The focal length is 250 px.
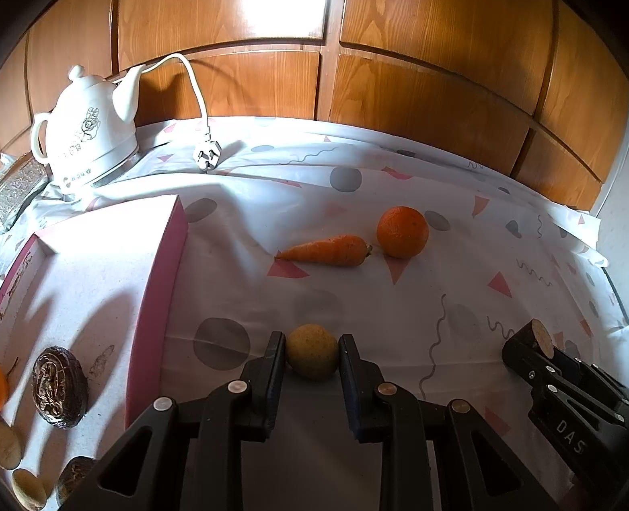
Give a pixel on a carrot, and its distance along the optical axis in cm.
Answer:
[326,250], 15.7 cm

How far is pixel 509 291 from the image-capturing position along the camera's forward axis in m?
0.170

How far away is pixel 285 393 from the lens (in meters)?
0.100

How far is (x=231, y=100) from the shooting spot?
317 mm

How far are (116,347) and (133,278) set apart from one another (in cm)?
4.9

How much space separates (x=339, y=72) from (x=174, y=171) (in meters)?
0.263

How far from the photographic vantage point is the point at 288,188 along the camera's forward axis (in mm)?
211

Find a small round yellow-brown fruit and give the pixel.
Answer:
(312,351)

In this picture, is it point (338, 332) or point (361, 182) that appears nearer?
point (338, 332)

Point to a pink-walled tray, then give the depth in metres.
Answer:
(159,285), 0.110 metres

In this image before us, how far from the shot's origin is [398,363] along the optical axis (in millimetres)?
117

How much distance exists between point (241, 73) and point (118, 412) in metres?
0.410

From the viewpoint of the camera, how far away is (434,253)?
19.0 cm

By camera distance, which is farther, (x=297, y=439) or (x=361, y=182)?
(x=361, y=182)

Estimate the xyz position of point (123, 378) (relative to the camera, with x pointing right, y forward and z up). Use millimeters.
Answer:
(-98, 86, -60)

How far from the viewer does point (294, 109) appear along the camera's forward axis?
0.331 m

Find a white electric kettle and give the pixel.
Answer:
[87,132]

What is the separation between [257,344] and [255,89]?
359mm

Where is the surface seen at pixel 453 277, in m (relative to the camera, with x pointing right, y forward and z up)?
(0.110, 0.173, -0.015)

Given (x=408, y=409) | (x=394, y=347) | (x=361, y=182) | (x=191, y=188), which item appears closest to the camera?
(x=408, y=409)

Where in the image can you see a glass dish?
(14, 188)

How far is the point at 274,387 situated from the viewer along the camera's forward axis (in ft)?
0.261

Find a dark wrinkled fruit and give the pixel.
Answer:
[59,387]
